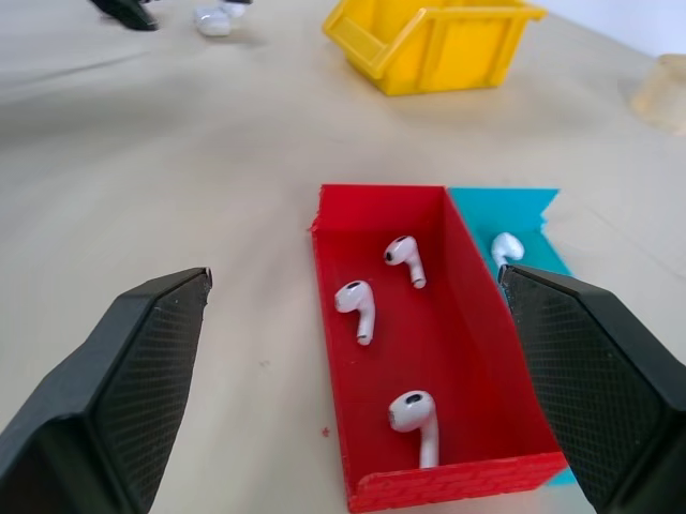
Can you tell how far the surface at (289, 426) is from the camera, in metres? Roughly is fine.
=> 0.20 m from the camera.
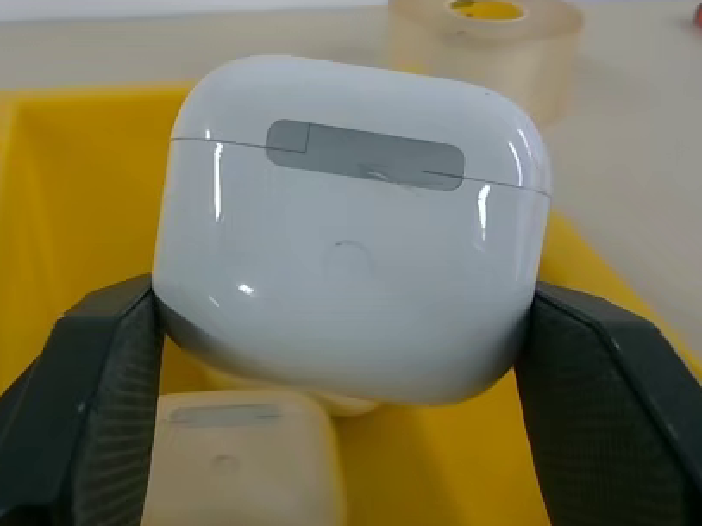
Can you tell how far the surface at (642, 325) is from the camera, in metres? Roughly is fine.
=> 0.08 m from the camera.
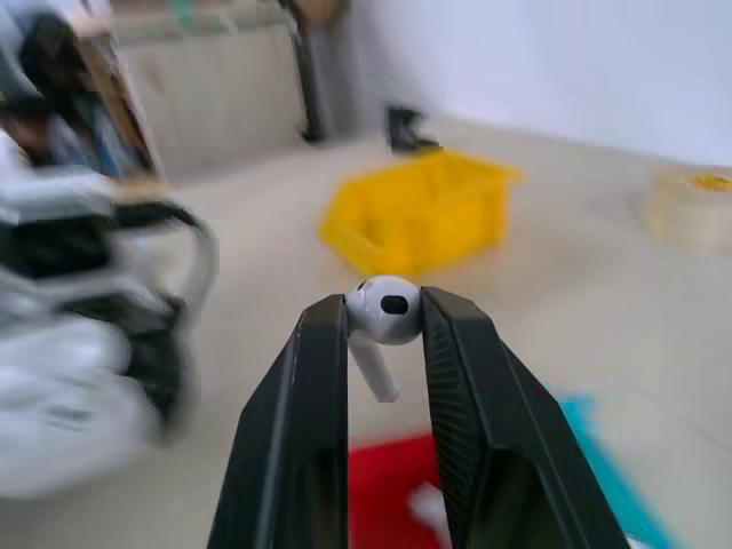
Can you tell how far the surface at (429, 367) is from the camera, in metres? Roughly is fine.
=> 0.08 m from the camera.
